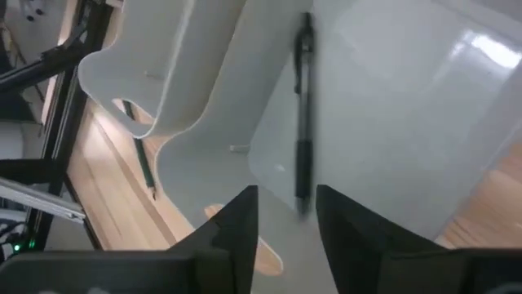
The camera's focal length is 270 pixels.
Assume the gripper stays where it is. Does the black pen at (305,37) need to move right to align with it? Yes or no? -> no
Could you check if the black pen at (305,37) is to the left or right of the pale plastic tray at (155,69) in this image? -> right
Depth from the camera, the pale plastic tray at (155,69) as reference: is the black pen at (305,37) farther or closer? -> closer
